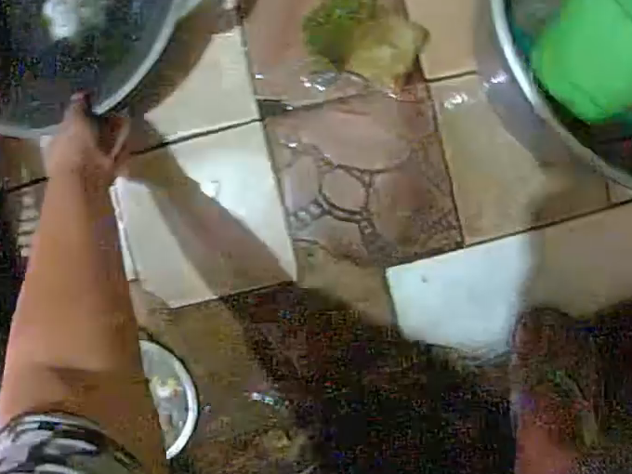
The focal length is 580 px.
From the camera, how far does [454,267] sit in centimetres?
66.1

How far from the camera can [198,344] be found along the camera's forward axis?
70.5cm

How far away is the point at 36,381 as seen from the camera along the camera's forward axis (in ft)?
1.01

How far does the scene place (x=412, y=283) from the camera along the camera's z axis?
2.187ft

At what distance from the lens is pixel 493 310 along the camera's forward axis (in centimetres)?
66.8

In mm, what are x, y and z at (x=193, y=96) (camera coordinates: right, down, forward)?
(-149, -169, 669)

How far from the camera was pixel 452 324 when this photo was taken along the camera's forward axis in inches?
26.43

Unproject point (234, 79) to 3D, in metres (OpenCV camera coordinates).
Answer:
(-0.097, -0.187, 0.659)

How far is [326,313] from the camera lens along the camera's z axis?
0.69m

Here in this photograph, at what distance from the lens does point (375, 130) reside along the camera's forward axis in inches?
25.70

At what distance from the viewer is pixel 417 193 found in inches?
25.93

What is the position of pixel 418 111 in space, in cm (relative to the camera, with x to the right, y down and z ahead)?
(11.9, -14.5, 64.7)
